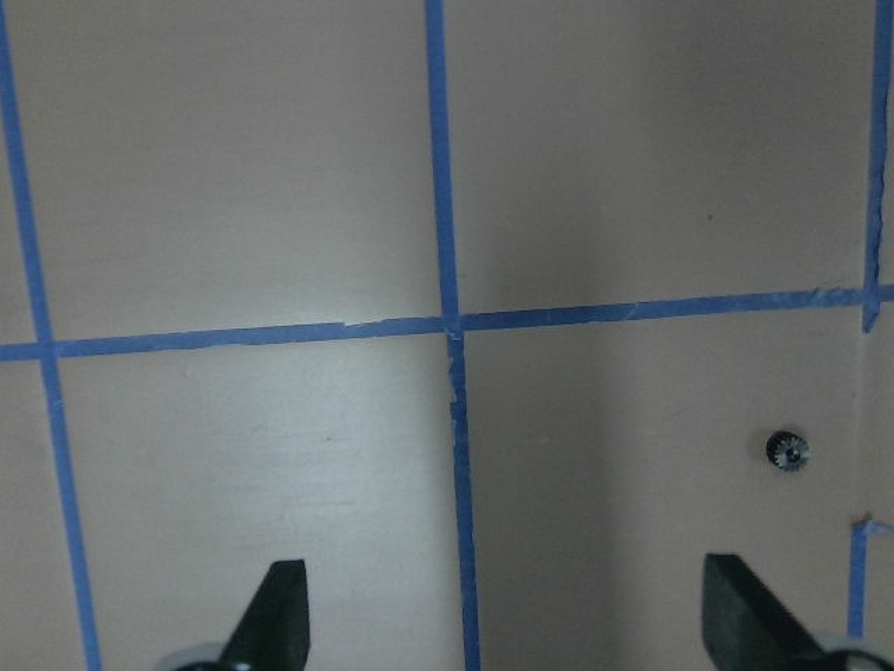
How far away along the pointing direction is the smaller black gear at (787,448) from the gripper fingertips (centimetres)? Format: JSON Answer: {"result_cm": 21.9}
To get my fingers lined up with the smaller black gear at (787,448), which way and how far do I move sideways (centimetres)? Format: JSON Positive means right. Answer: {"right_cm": 18.3}
